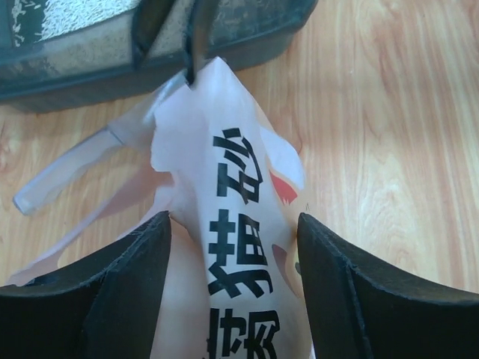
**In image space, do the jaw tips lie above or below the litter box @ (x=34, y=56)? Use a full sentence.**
In the picture, the jaw tips are below the litter box @ (x=34, y=56).

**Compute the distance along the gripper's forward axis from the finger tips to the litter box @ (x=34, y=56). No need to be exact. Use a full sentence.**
To be level with the litter box, the gripper must still advance 0.16 m.

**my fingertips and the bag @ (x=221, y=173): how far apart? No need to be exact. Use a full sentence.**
The separation between the fingertips and the bag measures 0.04 m.

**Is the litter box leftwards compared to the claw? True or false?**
true

